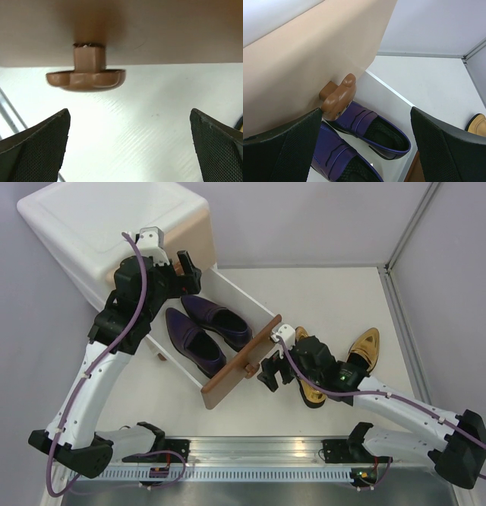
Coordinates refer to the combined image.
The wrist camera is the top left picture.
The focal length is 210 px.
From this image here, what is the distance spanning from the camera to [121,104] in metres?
0.31

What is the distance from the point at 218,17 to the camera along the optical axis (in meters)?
0.12

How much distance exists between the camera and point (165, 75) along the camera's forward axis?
1.001 feet

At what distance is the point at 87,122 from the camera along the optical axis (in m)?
0.32

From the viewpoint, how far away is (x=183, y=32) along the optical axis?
138 millimetres

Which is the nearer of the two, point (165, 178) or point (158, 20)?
point (158, 20)

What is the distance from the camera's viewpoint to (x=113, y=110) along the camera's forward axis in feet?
1.03

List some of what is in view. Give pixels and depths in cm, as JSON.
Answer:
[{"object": "brown knob", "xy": [86, 75], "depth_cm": 14.7}]

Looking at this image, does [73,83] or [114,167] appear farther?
[114,167]

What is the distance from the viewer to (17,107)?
0.35 m

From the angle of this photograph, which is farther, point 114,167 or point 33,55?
point 114,167

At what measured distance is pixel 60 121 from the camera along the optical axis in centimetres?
13.1

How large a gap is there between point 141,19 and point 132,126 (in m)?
0.21

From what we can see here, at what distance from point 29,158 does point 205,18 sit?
0.379 ft

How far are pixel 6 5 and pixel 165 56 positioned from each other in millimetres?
144

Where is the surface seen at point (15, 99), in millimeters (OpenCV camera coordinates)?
(-173, 13, 352)

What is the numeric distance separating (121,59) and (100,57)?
6.4 cm

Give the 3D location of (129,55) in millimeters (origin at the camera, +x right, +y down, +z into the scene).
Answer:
(8, -34, 198)
